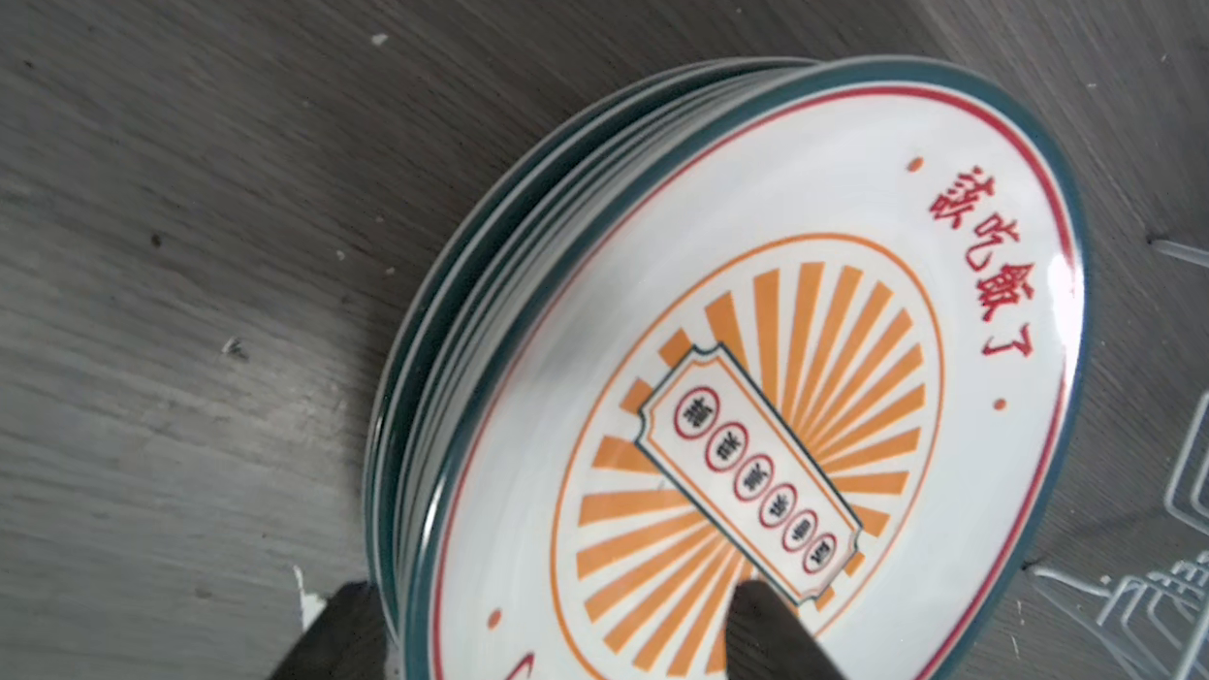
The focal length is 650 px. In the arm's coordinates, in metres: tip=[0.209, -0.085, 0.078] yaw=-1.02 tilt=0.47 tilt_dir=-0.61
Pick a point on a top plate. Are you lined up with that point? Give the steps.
Top plate: at (844, 250)
Going straight down, the gripper lands at: (496, 541)
Gap right in the picture ≈ 0.081 m
Gap up in the picture ≈ 0.037 m
Picture right, in the arm's axes = (cos(yaw), sin(yaw)) = (cos(-1.02), sin(-1.02)) = (0.523, -0.852)
Picture up, in the arm's axes = (-sin(yaw), cos(yaw)) = (0.852, 0.523)
Move = gap right × picture right + gap up × picture up = 0.081 × (0.523, -0.852) + 0.037 × (0.852, 0.523) = (0.074, -0.050) m
New position = tip + move = (0.209, -0.085) + (0.074, -0.050) = (0.283, -0.135) m
Length of the move = √(0.074² + (-0.050)²) = 0.089 m
Lined up (within 0.02 m)? 0.089 ≥ 0.02, so no
